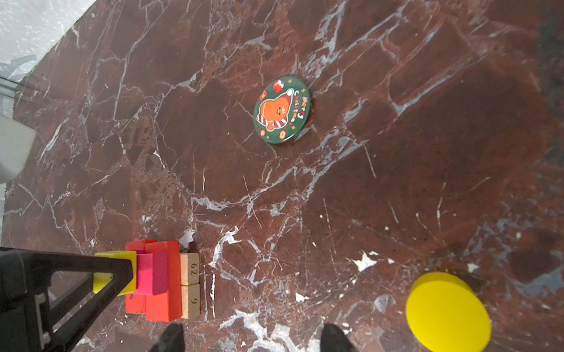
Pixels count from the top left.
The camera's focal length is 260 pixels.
[request] what depth is the yellow cylinder at (448, 314) at
[reply] 0.125 m
[request] How much distance separates the camera from the point at (235, 71)?
[reply] 0.242 m
[request] How do the point at (136, 114) and the point at (443, 161) compare, which is closer to the camera?
[reply] the point at (443, 161)
[request] how far away is the point at (496, 272) from the camera in this shot
[reply] 0.145 m
[request] Judge whether the point at (418, 192) lies more than 0.32 m away from the camera. Answer yes or no.
[reply] no
[request] The point at (269, 112) vs the point at (39, 145): is the first one farther from the camera? Answer yes or no.
[reply] no
[request] How far apart are the yellow cylinder at (448, 314) and the point at (443, 161) in real space, point to point?
[reply] 0.076 m
